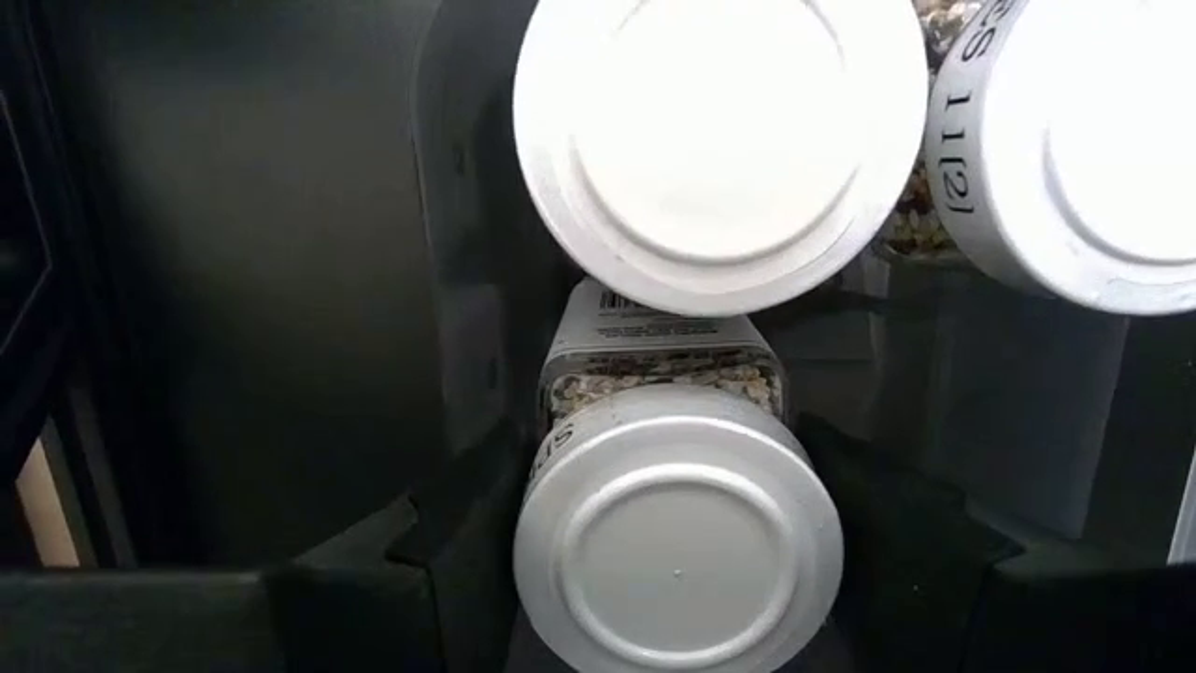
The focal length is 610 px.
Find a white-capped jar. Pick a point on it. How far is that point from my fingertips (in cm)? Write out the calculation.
Where the fingertips would meet: pixel (659, 449), depth: about 11.0 cm
White-capped jar: pixel (720, 114), depth: about 6.7 cm
Ahead = object depth - fingertip depth = 6.7 - 11.0 = -4.3 cm
Right of the fingertips: about 0.3 cm
Down from the fingertips: about -4.4 cm
Total distance = sqrt(ahead^2 + right^2 + down^2) = sqrt((-4.3)^2 + 0.3^2 + (-4.4)^2) = 6.2 cm
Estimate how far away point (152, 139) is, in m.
0.18
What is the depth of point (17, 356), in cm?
16.6
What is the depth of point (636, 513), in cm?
7.8
